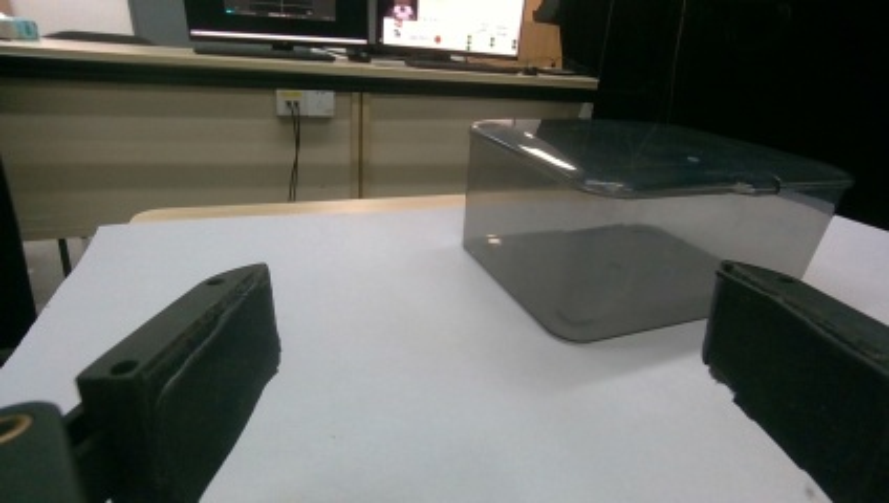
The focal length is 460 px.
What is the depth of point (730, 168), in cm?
27.2
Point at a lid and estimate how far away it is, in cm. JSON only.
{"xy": [621, 160], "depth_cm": 26.9}
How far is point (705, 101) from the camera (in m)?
1.454
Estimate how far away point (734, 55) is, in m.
1.380
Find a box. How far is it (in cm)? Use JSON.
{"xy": [615, 204], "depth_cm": 23.8}
